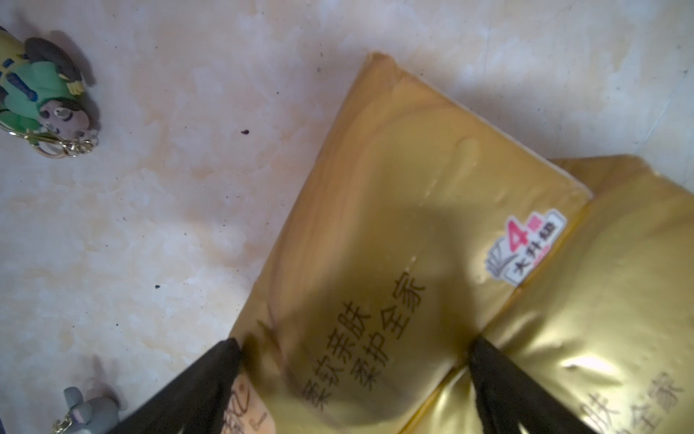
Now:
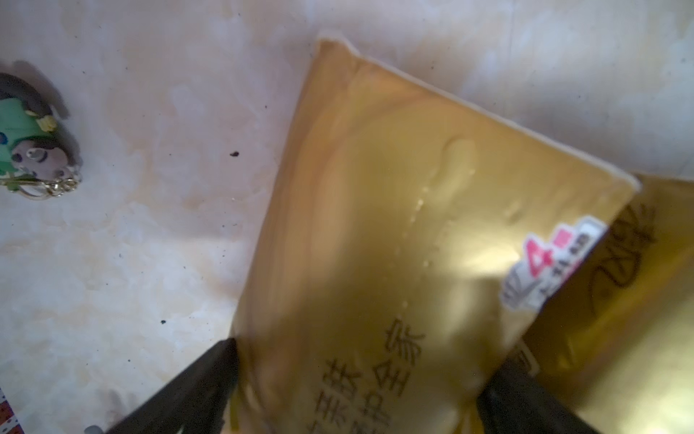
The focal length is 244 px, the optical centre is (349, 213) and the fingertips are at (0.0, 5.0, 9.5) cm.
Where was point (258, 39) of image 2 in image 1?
[277, 35]
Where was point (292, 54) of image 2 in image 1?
[305, 51]
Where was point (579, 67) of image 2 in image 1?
[539, 85]
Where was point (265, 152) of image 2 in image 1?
[273, 132]
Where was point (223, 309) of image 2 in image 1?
[217, 277]
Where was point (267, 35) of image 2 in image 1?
[285, 33]
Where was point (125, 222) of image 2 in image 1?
[133, 187]
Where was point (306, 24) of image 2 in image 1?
[319, 27]
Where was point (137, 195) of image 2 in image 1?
[149, 162]
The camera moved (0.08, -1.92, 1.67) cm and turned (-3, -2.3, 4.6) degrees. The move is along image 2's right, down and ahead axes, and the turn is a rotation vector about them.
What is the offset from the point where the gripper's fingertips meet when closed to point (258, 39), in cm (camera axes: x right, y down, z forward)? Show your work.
In image 1: (277, 35)
Lens distortion: small, but non-square pixels can throw off triangulation
Depth by eye ≈ 11.8 cm
Right of the camera ≈ -4.4 cm
Down from the camera ≈ -7.9 cm
Offset = (right, down, depth) - fingertips = (-4.4, -7.9, 11.8) - (0.0, 5.0, 9.5) = (-4.4, -12.9, 2.3) cm
Between the fingers? no
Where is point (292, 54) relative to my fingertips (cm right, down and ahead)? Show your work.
In image 1: (305, 51)
Lens distortion: small, but non-square pixels can throw off triangulation
Depth by eye ≈ 11.8 cm
Right of the camera ≈ -2.8 cm
Down from the camera ≈ -7.2 cm
Offset = (right, down, depth) - fingertips = (-2.8, -7.2, 11.8) - (0.0, 5.0, 9.5) = (-2.8, -12.2, 2.3) cm
Between the fingers? no
